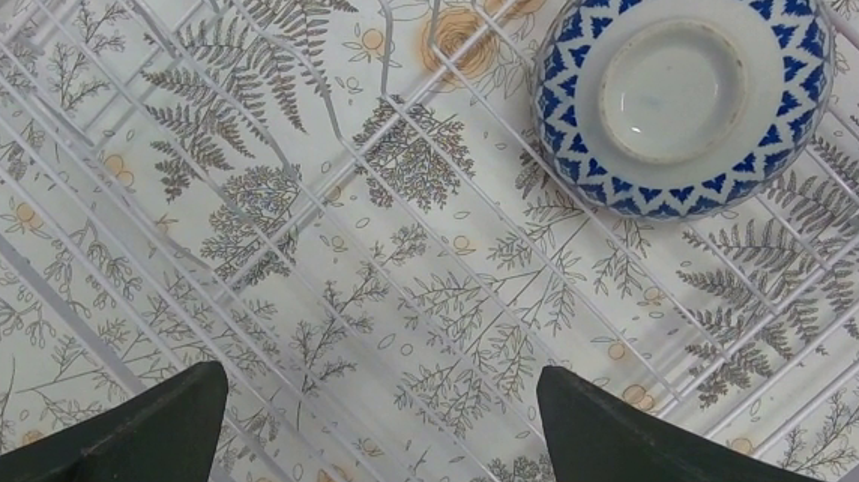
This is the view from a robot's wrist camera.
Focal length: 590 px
Are the gripper fingertips closer than 30 cm to the blue-and-white patterned bowl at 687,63? Format: JSON
Answer: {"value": true}
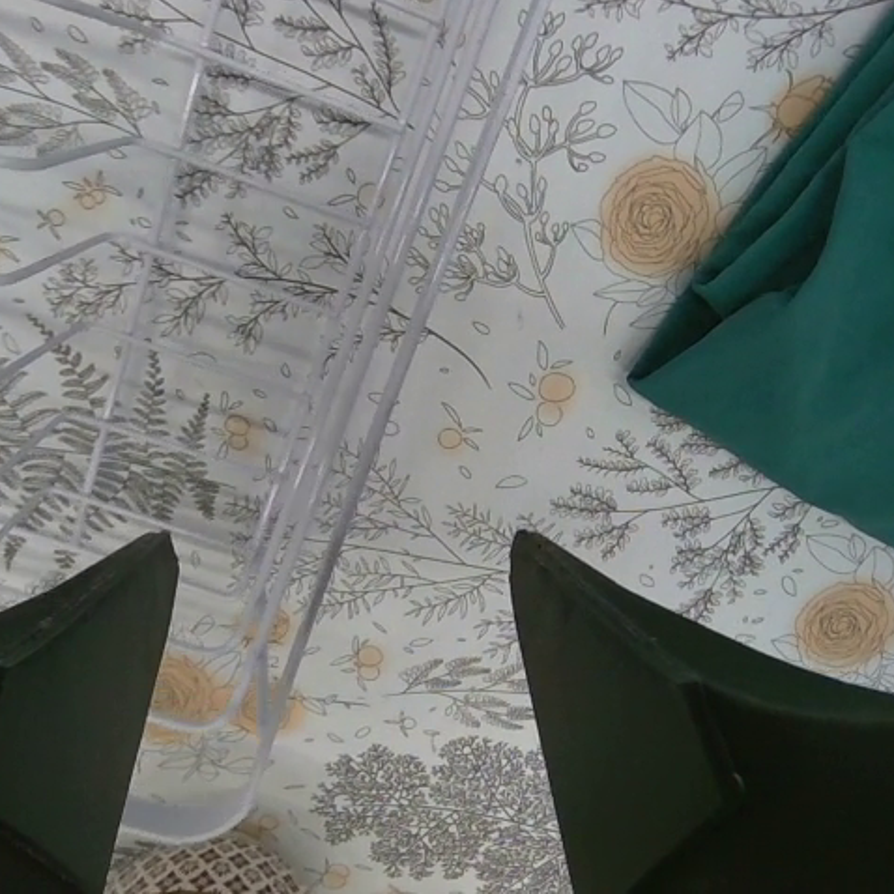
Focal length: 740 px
Are the gripper fingertips closer than 6.7 cm to the dark green cloth at 797,350? Format: JSON
Answer: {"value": false}
